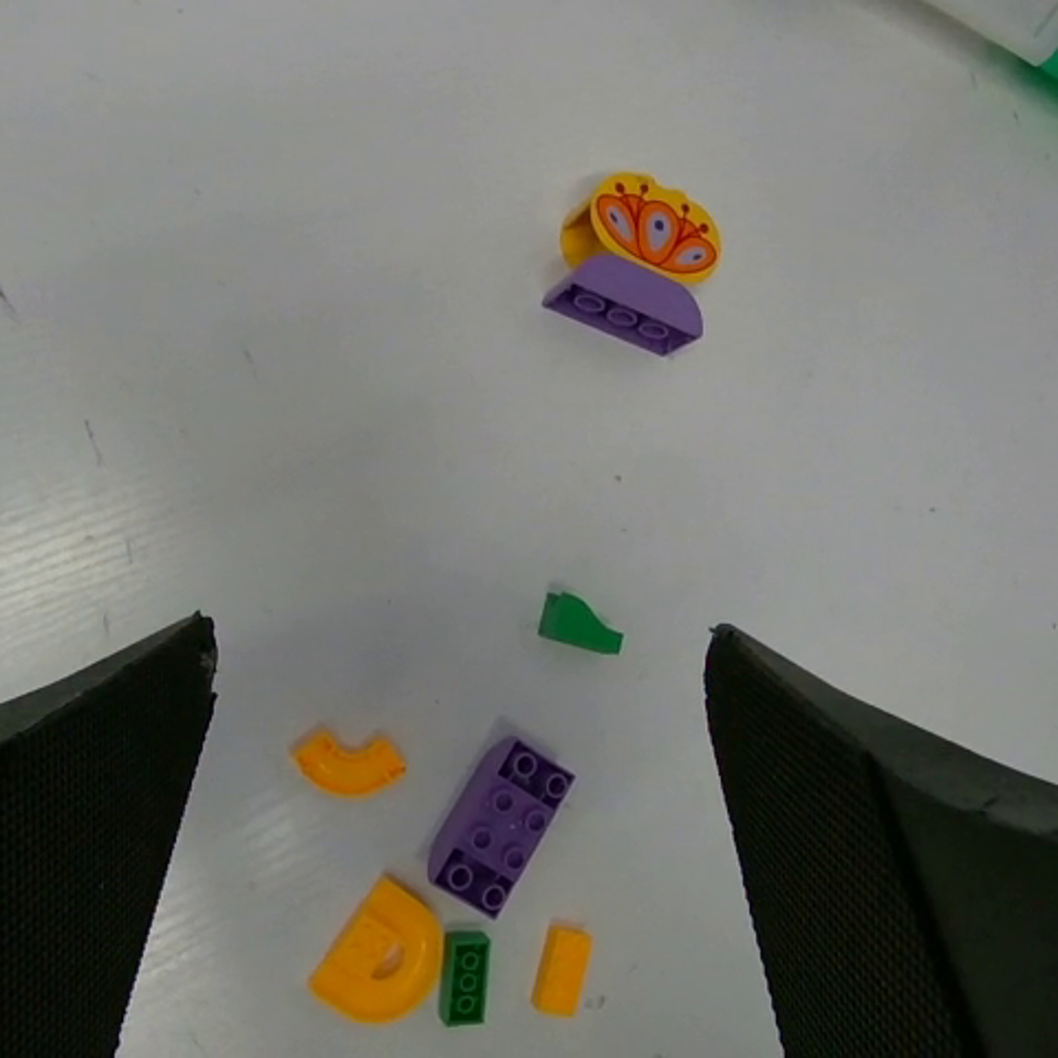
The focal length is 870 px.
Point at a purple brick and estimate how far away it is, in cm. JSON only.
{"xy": [501, 823], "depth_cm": 33.3}
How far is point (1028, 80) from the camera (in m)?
0.496
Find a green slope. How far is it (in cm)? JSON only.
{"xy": [578, 624], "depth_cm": 35.7}
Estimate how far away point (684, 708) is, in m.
0.386
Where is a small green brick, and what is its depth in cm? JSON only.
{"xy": [466, 977], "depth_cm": 33.7}
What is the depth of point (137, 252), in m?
0.321
